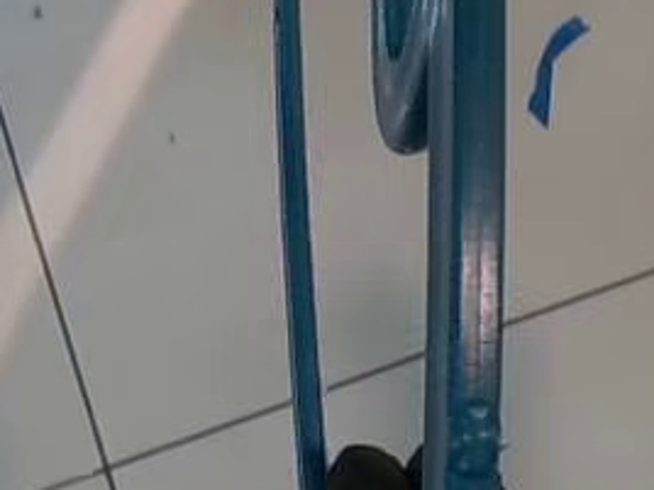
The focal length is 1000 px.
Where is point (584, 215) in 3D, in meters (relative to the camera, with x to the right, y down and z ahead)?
(0.169, -0.018, 0.652)

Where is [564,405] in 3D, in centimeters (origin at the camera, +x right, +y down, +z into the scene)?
(15.3, 10.4, 62.3)

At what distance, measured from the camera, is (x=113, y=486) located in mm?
656

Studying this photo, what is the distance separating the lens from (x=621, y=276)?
2.099ft

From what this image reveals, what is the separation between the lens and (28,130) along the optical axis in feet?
2.357

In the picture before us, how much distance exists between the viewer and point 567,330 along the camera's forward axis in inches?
24.98

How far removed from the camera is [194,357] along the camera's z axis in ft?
2.194

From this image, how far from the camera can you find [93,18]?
732mm

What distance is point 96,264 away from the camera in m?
0.692

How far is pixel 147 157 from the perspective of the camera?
704 millimetres

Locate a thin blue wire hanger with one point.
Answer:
[464, 237]

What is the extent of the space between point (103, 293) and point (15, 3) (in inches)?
8.92

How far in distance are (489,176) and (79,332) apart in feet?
2.136
